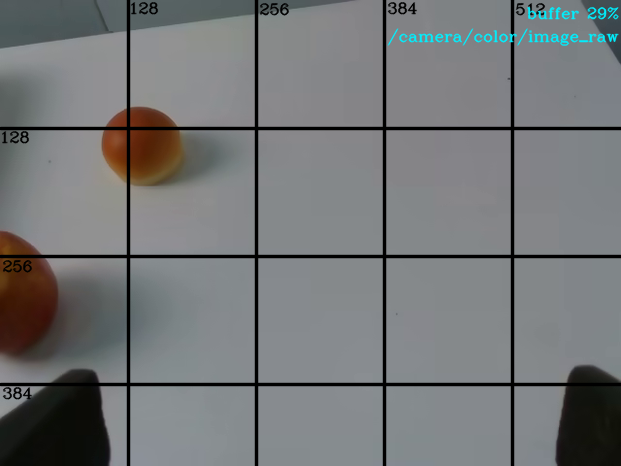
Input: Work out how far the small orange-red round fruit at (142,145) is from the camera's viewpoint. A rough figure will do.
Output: The distance between the lens and the small orange-red round fruit at (142,145) is 334 mm.
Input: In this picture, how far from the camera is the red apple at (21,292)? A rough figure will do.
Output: The red apple at (21,292) has a depth from the camera of 269 mm.
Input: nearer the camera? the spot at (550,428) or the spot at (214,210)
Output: Of the spot at (550,428) and the spot at (214,210), the lower depth value goes to the spot at (550,428).
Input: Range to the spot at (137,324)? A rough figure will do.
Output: Looking through the camera, the spot at (137,324) is about 292 mm away.
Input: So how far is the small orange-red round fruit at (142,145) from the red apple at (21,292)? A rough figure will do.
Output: The 3D distance between the small orange-red round fruit at (142,145) and the red apple at (21,292) comes to 120 mm.
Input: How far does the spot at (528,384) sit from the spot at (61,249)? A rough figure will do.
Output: Between the spot at (61,249) and the spot at (528,384), the distance is 297 mm.
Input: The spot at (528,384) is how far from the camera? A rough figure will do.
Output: The image puts the spot at (528,384) at a depth of 258 mm.
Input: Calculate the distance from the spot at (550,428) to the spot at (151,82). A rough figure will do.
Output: Going straight from the spot at (550,428) to the spot at (151,82) covers 386 mm.
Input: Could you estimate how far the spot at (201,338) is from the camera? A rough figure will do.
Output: From where the picture was taken, the spot at (201,338) is about 285 mm away.
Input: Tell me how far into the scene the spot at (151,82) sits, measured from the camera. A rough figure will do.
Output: Seen from the camera, the spot at (151,82) lies at a depth of 426 mm.
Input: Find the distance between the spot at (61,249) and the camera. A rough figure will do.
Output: The z-distance from the camera to the spot at (61,249) is 328 mm.
